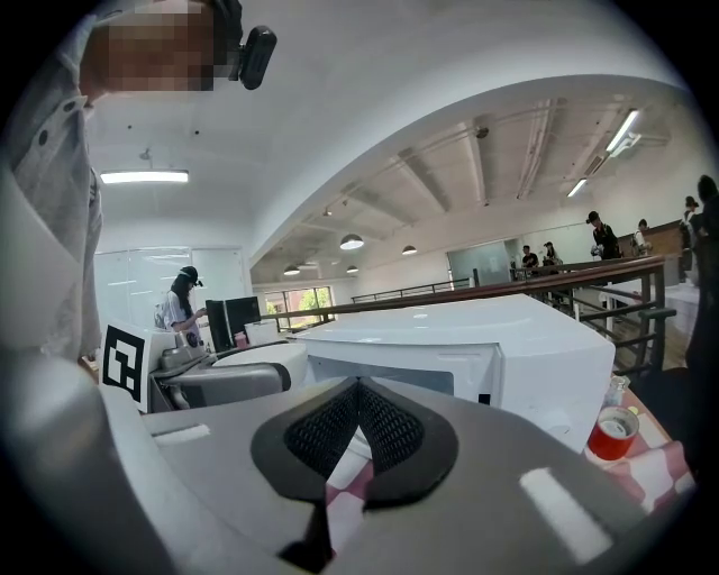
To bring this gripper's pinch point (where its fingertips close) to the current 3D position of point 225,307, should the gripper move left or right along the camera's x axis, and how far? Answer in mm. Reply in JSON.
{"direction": "left", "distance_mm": 1454}

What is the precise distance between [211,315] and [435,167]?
514.5 centimetres

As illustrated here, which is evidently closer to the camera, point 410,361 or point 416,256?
point 410,361

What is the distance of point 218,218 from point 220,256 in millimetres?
841

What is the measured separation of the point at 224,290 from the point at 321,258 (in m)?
3.890

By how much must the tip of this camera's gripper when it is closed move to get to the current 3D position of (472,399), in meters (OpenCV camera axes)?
(0.136, 0.074, 0.048)

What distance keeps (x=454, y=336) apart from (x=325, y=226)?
542.2 centimetres

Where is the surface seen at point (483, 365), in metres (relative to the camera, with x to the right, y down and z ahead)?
(0.130, 0.081, 0.147)

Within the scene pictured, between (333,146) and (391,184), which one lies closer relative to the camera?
(333,146)

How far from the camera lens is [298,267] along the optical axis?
19.452 ft

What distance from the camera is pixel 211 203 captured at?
2679mm

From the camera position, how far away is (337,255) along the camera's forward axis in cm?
653.6

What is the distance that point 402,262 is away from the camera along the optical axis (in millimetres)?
6707

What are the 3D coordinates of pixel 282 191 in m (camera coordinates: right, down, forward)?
(-1.178, -1.480, 2.229)

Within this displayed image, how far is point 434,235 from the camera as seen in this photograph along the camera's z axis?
20.212 feet

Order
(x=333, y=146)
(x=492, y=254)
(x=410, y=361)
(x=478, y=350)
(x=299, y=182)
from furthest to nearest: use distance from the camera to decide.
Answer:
(x=492, y=254)
(x=299, y=182)
(x=333, y=146)
(x=410, y=361)
(x=478, y=350)

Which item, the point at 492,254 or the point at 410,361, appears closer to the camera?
the point at 410,361

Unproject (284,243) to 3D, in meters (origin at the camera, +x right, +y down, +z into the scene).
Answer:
(-2.741, -1.669, 5.738)

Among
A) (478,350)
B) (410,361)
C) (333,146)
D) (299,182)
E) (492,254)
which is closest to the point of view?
(478,350)

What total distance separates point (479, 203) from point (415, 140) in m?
5.723

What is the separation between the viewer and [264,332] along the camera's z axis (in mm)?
1434

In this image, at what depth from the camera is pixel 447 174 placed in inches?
151.05

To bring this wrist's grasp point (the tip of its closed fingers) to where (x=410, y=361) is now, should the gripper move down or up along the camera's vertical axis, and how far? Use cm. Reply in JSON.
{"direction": "down", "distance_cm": 3.7}

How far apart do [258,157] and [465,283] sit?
7.244 metres

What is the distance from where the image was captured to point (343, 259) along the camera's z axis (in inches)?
268.83

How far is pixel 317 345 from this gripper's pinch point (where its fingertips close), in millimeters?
213

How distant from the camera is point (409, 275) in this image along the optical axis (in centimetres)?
666.9
